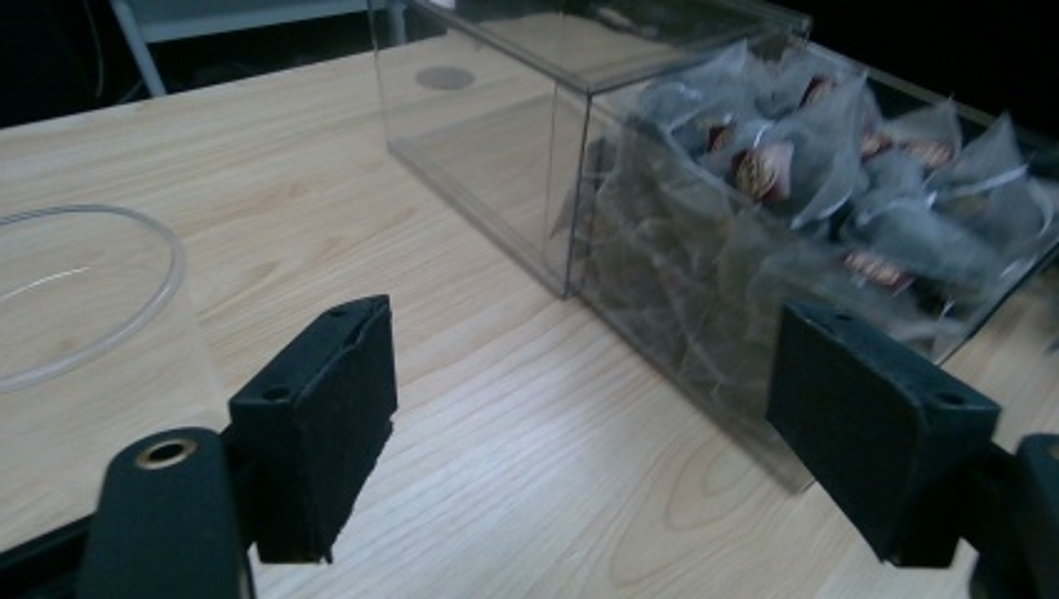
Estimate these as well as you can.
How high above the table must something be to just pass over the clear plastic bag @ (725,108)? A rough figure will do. It reaches 109 millimetres.
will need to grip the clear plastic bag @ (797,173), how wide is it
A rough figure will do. 31 millimetres or so.
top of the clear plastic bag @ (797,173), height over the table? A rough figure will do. Its top is 111 millimetres up.
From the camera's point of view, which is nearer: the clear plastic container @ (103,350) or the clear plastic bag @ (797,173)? Looks like the clear plastic container.
